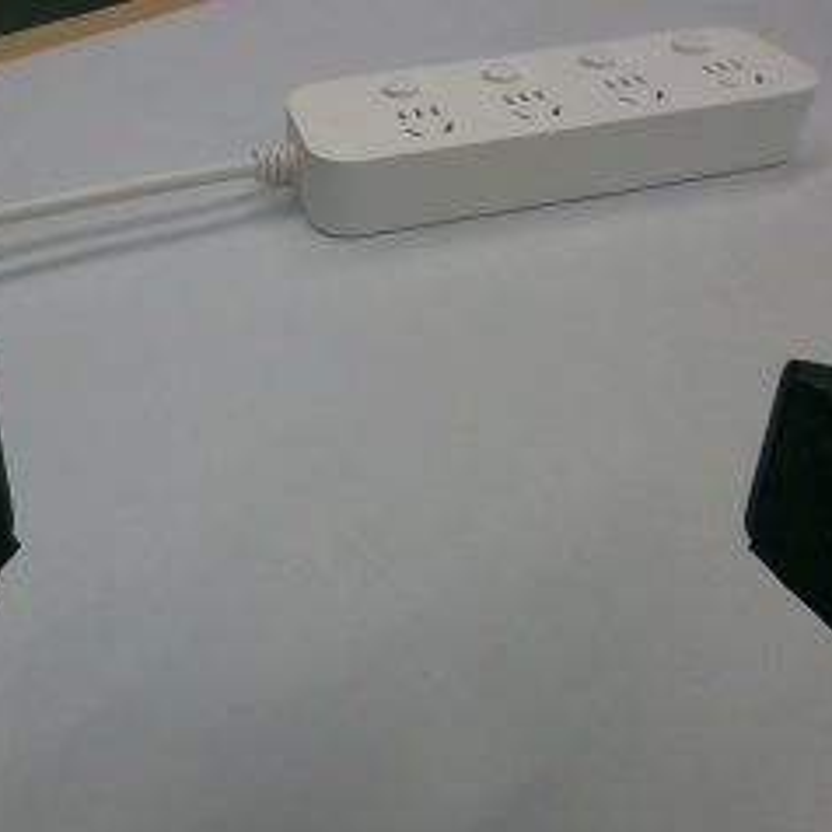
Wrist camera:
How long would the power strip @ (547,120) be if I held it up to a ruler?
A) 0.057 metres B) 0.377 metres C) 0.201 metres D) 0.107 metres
C
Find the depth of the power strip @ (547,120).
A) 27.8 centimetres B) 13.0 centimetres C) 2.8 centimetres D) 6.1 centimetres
A
